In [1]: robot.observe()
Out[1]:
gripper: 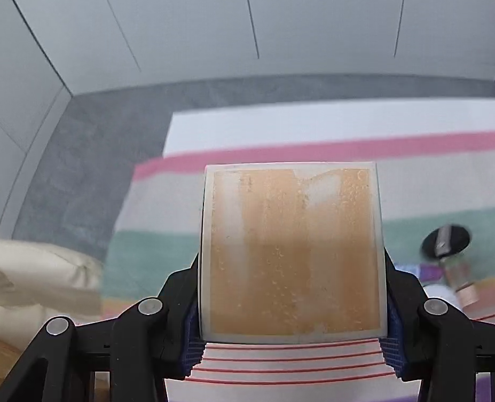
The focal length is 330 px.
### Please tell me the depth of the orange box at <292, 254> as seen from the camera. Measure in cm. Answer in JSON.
{"estimate_cm": 8.6}

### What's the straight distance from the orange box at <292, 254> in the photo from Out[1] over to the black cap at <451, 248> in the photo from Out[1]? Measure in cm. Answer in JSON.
{"estimate_cm": 27.2}

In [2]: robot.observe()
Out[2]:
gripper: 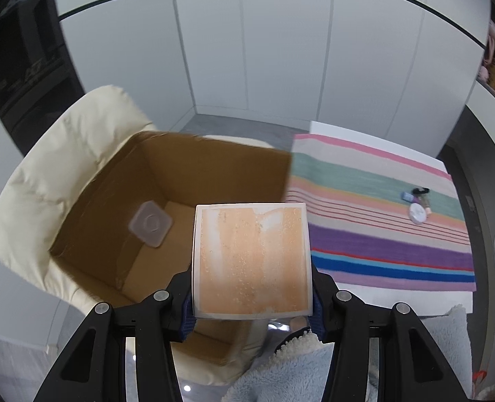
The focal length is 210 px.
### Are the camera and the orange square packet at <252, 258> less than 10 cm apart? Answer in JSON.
{"estimate": true}

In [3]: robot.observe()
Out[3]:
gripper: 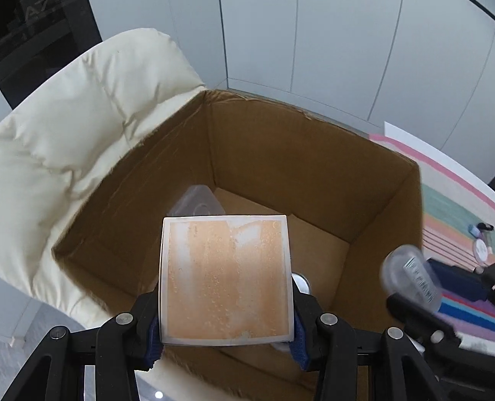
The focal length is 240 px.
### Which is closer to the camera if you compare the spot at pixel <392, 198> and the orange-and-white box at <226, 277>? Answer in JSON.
{"estimate": "orange-and-white box at <226, 277>"}

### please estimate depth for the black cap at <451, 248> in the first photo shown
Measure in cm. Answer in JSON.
{"estimate_cm": 27.9}

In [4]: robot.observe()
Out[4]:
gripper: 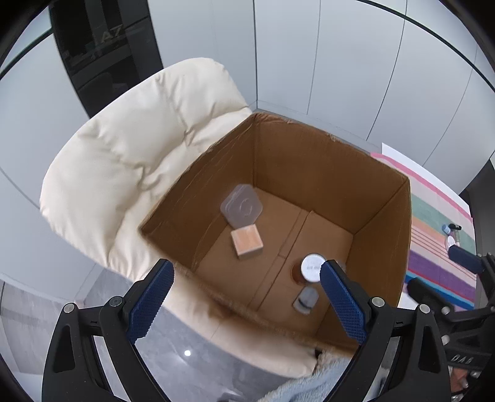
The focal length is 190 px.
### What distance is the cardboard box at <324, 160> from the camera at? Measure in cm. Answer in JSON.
{"estimate_cm": 31.2}

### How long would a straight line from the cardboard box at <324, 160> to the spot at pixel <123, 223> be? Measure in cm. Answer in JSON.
{"estimate_cm": 37.2}

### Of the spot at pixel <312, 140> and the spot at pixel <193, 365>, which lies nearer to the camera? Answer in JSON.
{"estimate": "spot at pixel <312, 140>"}

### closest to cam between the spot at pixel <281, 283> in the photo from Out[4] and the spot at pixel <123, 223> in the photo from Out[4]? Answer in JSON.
{"estimate": "spot at pixel <123, 223> in the photo from Out[4]"}

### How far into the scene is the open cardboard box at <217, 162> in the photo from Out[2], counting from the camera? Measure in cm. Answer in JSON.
{"estimate_cm": 35.4}

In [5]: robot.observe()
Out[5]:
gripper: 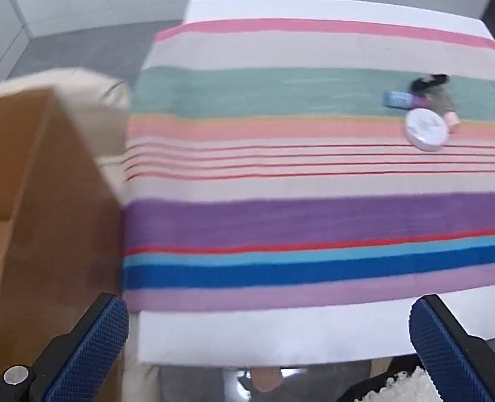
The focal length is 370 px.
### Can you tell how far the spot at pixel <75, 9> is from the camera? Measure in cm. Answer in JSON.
{"estimate_cm": 116.9}

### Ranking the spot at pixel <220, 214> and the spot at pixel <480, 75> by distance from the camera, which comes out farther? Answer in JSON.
{"estimate": "spot at pixel <480, 75>"}

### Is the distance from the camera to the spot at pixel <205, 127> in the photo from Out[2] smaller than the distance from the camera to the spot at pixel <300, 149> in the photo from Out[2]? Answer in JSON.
{"estimate": false}

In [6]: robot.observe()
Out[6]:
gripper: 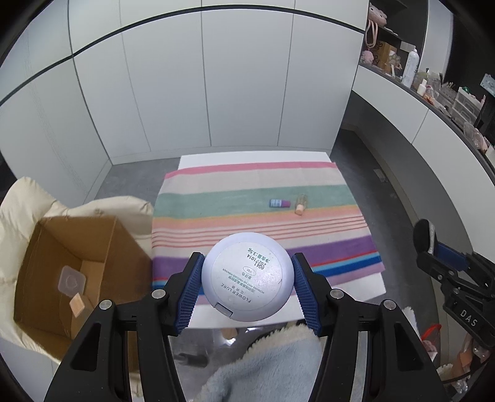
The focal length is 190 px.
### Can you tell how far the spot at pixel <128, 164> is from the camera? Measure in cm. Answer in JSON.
{"estimate_cm": 132.2}

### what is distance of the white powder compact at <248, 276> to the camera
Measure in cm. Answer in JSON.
{"estimate_cm": 10.7}

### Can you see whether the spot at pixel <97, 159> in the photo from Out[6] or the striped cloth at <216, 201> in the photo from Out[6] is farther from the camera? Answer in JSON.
{"estimate": "spot at pixel <97, 159> in the photo from Out[6]"}

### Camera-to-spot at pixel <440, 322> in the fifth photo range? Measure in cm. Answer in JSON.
{"estimate_cm": 9.0}

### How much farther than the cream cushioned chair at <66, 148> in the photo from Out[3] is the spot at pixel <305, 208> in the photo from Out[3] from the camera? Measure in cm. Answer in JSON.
{"estimate_cm": 12.4}

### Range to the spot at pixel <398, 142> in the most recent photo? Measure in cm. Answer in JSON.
{"estimate_cm": 113.9}

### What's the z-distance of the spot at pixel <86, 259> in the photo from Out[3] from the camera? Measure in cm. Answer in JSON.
{"estimate_cm": 20.2}

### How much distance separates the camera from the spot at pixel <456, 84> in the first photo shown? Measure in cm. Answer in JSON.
{"estimate_cm": 96.6}

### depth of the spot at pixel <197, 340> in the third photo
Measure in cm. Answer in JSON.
{"estimate_cm": 7.4}

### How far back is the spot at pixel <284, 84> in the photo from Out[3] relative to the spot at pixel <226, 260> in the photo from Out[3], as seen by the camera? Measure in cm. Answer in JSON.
{"estimate_cm": 117.2}

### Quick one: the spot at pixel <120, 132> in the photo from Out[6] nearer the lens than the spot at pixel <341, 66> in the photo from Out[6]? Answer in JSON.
{"estimate": false}

